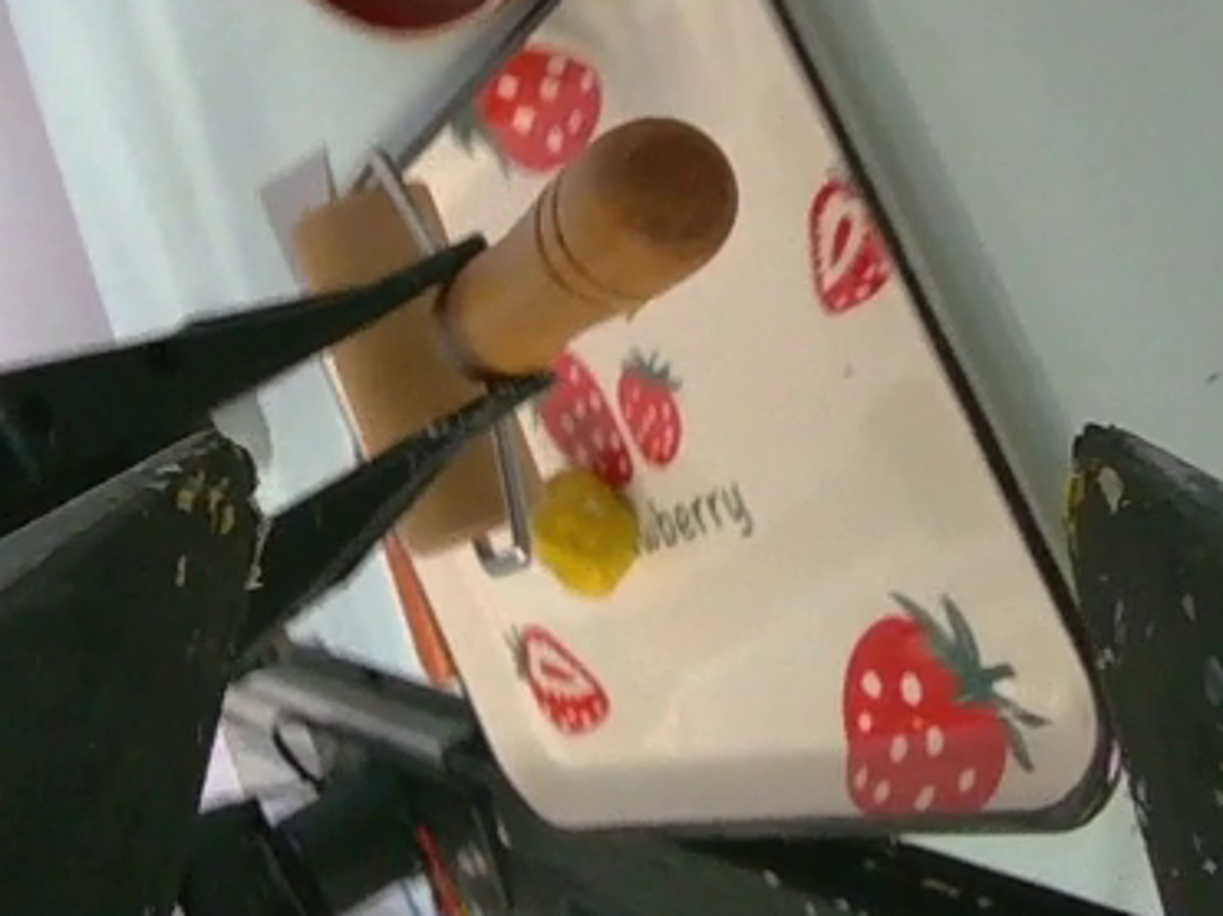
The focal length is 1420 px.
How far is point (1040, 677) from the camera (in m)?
0.367
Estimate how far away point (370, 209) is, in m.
0.364
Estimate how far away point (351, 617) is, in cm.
74.6
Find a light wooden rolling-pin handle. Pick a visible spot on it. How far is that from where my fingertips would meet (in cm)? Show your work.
Where the fingertips would meet: at (659, 443), depth ≈ 14.9 cm
Light wooden rolling-pin handle: at (627, 222), depth ≈ 24.1 cm
Ahead = object depth − fingertip depth = 24.1 − 14.9 = 9.2 cm
Right of the fingertips ≈ -0.6 cm
Down from the fingertips ≈ -2.7 cm
Distance = √(ahead² + right² + down²) = √(9.2² + (-0.6)² + (-2.7)²) = 9.6 cm
